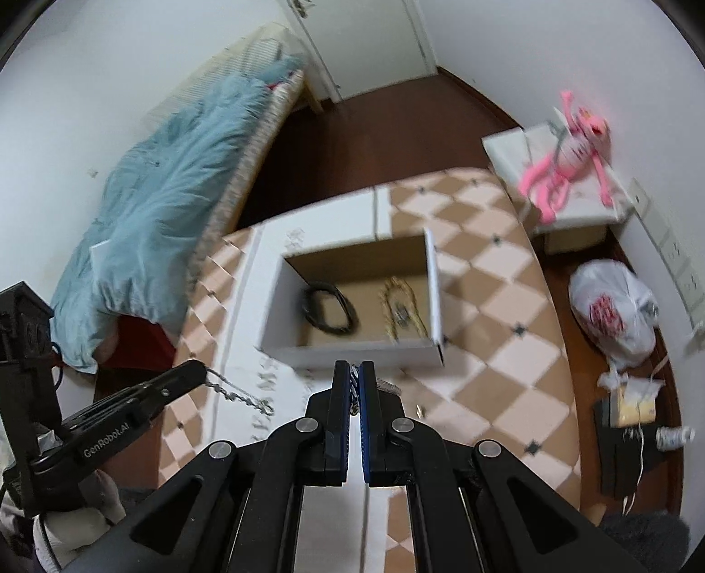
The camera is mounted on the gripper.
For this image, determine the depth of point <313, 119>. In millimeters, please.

Approximately 1973 millimeters.

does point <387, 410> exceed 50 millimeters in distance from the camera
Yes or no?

yes

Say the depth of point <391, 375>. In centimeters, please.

28.0 centimeters.

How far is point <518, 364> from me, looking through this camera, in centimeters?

The depth is 23.3 centimeters.

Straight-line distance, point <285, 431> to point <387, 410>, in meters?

It comes to 0.034 meters.

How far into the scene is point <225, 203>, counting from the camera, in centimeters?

Maybe 70.2 centimeters.

